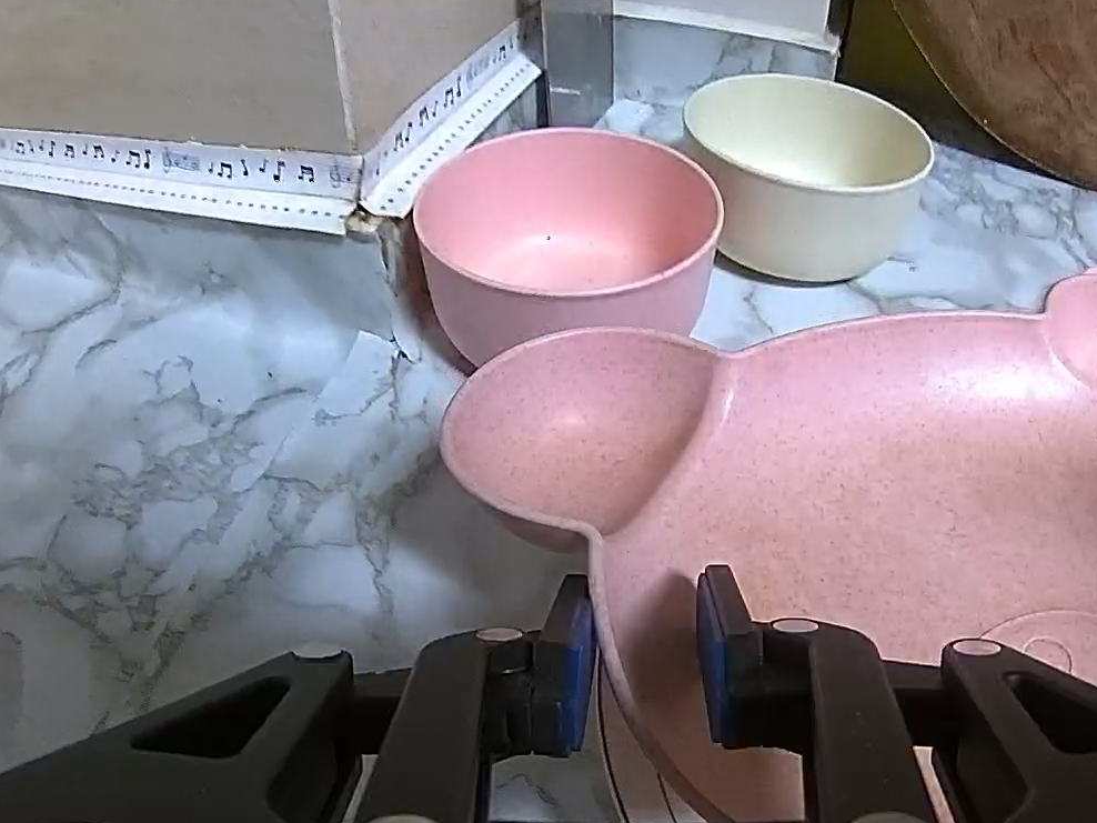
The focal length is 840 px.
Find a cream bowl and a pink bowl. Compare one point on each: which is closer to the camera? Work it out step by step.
Cream bowl: at (832, 151), depth ≈ 40.0 cm
Pink bowl: at (542, 231), depth ≈ 35.0 cm
Comparison: 35.0 < 40.0
Closer to the camera: pink bowl
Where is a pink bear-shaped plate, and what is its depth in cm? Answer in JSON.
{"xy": [1047, 482], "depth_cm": 19.8}
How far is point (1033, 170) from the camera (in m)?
0.463
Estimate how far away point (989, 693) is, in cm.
8.2
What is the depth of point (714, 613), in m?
0.122
